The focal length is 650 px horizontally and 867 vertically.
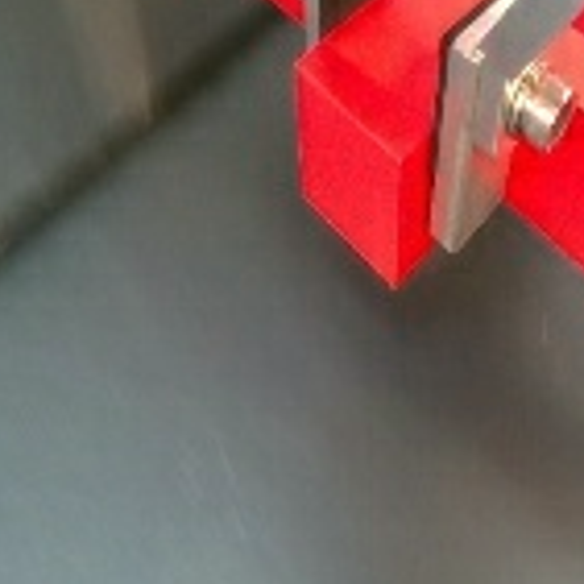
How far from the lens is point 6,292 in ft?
0.629

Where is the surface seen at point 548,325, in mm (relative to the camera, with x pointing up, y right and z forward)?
(-7, 71, 172)

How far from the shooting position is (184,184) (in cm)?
20.6

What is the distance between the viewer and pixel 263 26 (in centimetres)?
23.8

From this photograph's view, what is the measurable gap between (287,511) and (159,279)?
6.5cm

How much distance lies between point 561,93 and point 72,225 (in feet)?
0.471

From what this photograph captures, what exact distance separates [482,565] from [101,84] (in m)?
0.151

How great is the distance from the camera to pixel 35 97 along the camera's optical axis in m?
0.195

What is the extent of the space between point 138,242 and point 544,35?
126mm

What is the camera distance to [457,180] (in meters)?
0.134

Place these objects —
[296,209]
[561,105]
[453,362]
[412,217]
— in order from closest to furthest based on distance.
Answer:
[561,105], [412,217], [453,362], [296,209]

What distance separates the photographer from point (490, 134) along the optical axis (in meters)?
0.123

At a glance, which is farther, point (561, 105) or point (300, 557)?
point (300, 557)

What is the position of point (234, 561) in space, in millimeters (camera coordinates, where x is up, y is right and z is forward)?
(-46, -13, 151)

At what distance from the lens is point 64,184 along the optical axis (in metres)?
0.204

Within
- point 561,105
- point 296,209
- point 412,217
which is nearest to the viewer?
point 561,105

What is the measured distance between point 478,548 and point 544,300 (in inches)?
2.32

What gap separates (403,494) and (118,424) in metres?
0.073

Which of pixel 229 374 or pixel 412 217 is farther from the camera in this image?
pixel 229 374

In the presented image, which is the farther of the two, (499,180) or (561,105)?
(499,180)

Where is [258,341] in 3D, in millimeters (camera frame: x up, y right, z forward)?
(-10, -8, 177)

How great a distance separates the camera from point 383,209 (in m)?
0.144

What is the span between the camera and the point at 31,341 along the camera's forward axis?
0.601 ft
